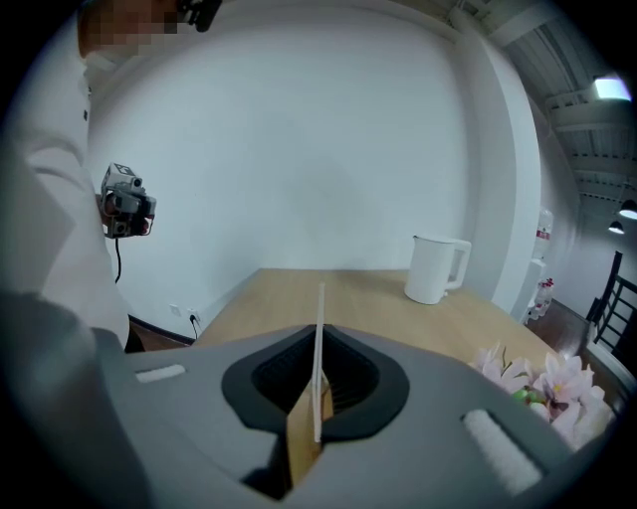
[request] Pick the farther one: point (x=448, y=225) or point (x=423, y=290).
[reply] Farther: point (x=448, y=225)
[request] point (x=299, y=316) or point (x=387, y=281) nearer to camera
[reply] That's point (x=299, y=316).
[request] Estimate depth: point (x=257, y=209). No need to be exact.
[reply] Point (x=257, y=209) sits about 65 cm away.
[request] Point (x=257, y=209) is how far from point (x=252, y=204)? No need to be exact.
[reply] 3 cm
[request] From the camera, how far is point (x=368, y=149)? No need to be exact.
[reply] Maybe 58 cm.
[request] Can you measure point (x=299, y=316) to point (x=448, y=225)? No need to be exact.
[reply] approx 87 cm
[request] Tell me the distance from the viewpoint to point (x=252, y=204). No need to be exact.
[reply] Approximately 64 cm.
